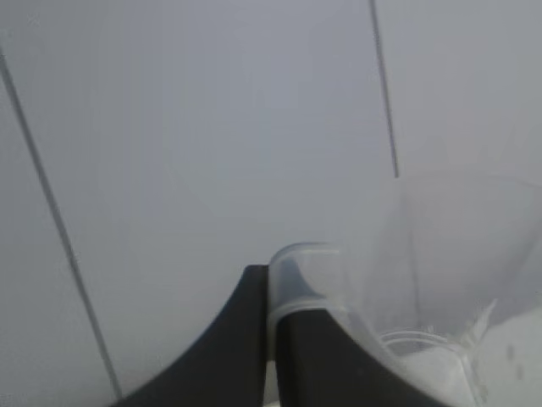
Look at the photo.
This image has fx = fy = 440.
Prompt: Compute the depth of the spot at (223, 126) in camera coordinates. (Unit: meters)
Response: ~0.423 m.

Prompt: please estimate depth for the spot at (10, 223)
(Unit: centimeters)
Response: ~40.5 cm.

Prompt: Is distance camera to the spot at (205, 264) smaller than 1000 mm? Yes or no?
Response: Yes.

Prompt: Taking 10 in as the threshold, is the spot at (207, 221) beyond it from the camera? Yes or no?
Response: Yes.

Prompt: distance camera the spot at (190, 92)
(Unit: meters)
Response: ~0.401 m.

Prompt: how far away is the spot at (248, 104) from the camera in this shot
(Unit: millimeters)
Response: ~415 mm.

